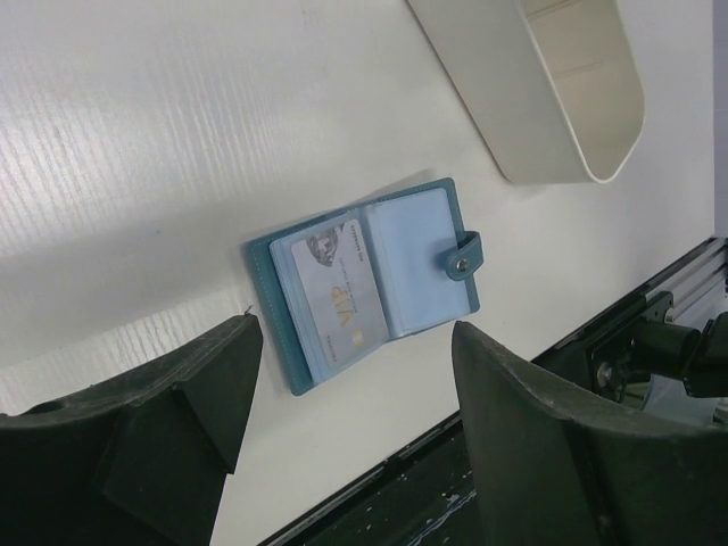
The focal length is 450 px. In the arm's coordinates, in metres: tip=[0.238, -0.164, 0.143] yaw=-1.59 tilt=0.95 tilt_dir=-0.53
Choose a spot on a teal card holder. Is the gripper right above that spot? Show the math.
Teal card holder: pixel (423, 266)
Spot straight below the gripper: (233, 284)
Gap right in the image ≈ 0.129 m
Gap up in the image ≈ 0.006 m
Image right, in the arm's axes = (cos(yaw), sin(yaw)) = (cos(-1.59), sin(-1.59)) = (-0.019, -1.000)
Image up, in the arm's axes = (-sin(yaw), cos(yaw)) = (1.000, -0.019)
Move = gap right * image right + gap up * image up = 0.129 * (-0.019, -1.000) + 0.006 * (1.000, -0.019) = (0.004, -0.129) m
New position = tip + move = (0.238, -0.164) + (0.004, -0.129) = (0.242, -0.293) m
Distance to move = sqrt(0.004^2 + (-0.129)^2) = 0.129 m
Lined up (within 0.02 m)? 0.129 >= 0.02, so no
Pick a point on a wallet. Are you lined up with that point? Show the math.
Wallet: pixel (370, 273)
Spot straight below the gripper: (233, 284)
Gap right in the image ≈ 0.090 m
Gap up in the image ≈ 0.003 m
Image right, in the arm's axes = (cos(yaw), sin(yaw)) = (cos(-1.59), sin(-1.59)) = (-0.019, -1.000)
Image up, in the arm's axes = (-sin(yaw), cos(yaw)) = (1.000, -0.019)
Move = gap right * image right + gap up * image up = 0.090 * (-0.019, -1.000) + 0.003 * (1.000, -0.019) = (0.001, -0.090) m
New position = tip + move = (0.238, -0.164) + (0.001, -0.090) = (0.239, -0.254) m
Distance to move = sqrt(0.001^2 + (-0.090)^2) = 0.090 m
Lined up (within 0.02 m)? 0.090 >= 0.02, so no
